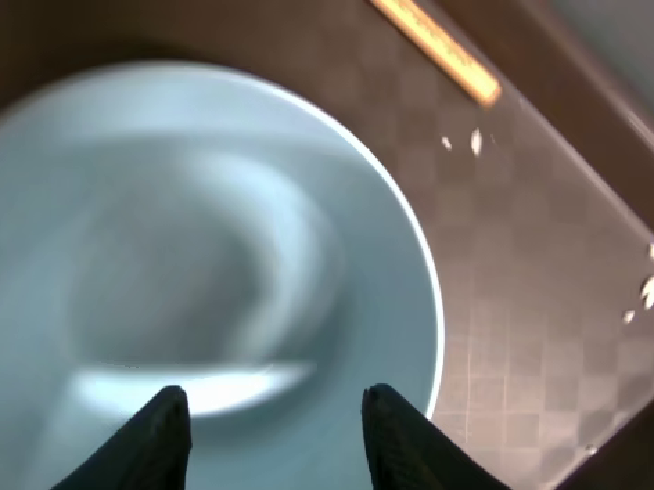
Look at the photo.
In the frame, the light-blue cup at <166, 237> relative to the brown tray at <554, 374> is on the left.
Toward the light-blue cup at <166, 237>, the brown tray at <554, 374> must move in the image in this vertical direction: up.
